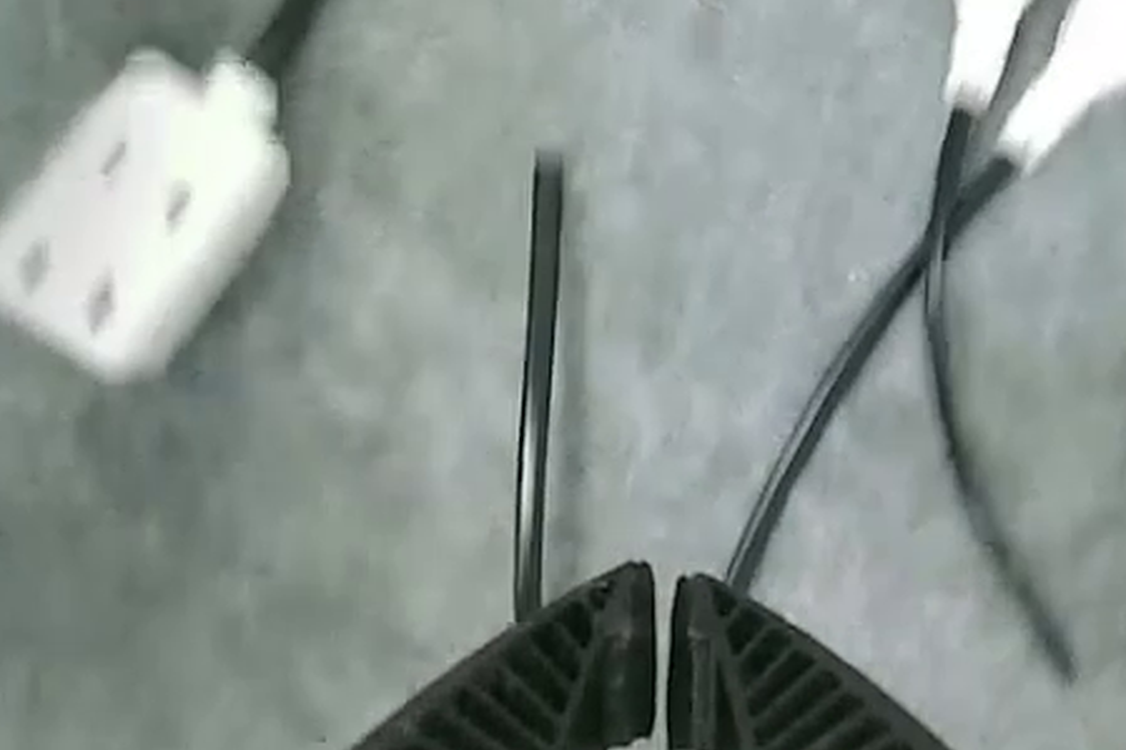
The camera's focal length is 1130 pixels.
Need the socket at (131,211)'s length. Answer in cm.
approximately 6.2 cm
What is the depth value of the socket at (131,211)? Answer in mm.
approximately 202 mm
